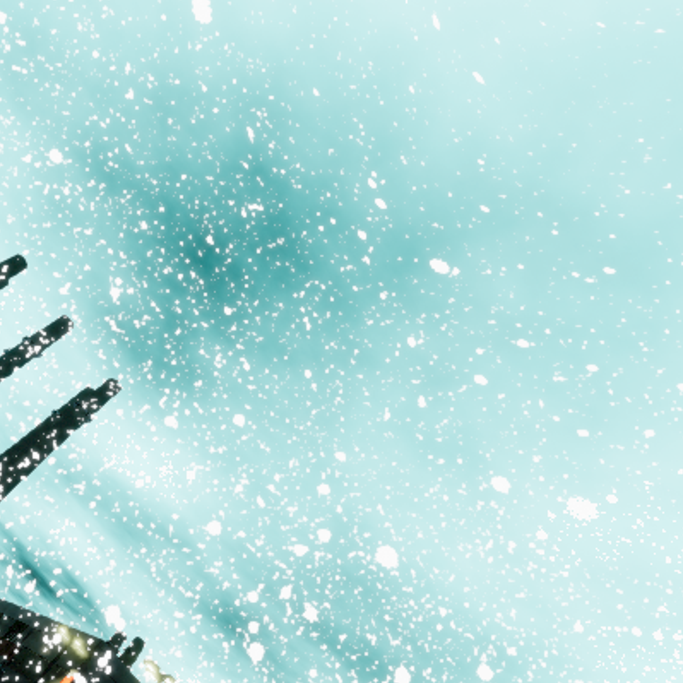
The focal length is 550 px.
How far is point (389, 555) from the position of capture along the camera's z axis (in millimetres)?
4321

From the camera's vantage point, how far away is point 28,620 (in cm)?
4382

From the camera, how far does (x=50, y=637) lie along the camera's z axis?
40.4m

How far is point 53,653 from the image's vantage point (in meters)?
38.4

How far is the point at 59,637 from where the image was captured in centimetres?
756

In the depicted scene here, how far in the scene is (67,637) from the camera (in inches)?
1391

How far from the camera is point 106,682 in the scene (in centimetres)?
3619
